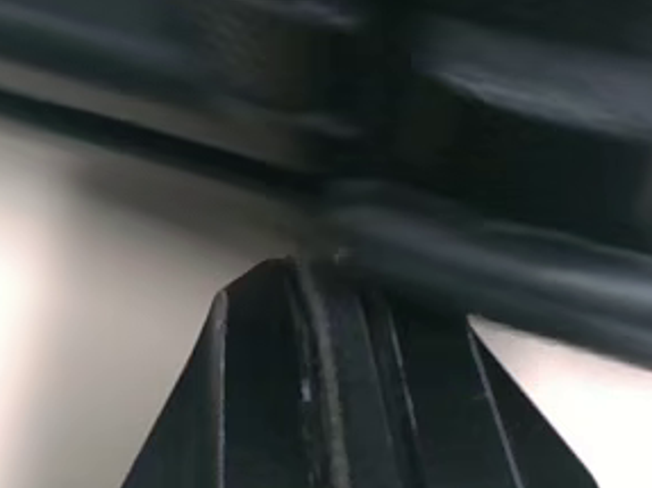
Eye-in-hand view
Input: The surface at (x=153, y=284) or the blurred latch at pixel (x=539, y=135), farther from camera? Answer in a sentence.
Output: Out of the surface at (x=153, y=284) and the blurred latch at pixel (x=539, y=135), the one further from the camera is the surface at (x=153, y=284).
Input: Find the distance between the blurred latch at pixel (x=539, y=135) and the surface at (x=521, y=441). Answer in a sentence.
Output: The estimated distance from the surface at (x=521, y=441) to the blurred latch at pixel (x=539, y=135) is 2.2 cm.
Input: The surface at (x=521, y=441) nearer to the lens than the surface at (x=71, y=384)? (Y/N)
Output: Y
Input: I'd like to know the distance between the surface at (x=62, y=291) and the surface at (x=153, y=284). Answer in a sentence.
Output: The surface at (x=62, y=291) and the surface at (x=153, y=284) sit about 1.1 cm from each other.
Input: Depth estimate for the surface at (x=457, y=203), please. Answer in a sentence.
Output: The estimated depth of the surface at (x=457, y=203) from the camera is 6.6 cm.
Input: Please determine whether the surface at (x=62, y=291) is closer to the camera than the surface at (x=298, y=402). (Y/N)
Output: N
Input: Please report the distance between the lens and the surface at (x=307, y=60). Answer in a sentence.
Output: From the lens, the surface at (x=307, y=60) is about 6.0 cm away.
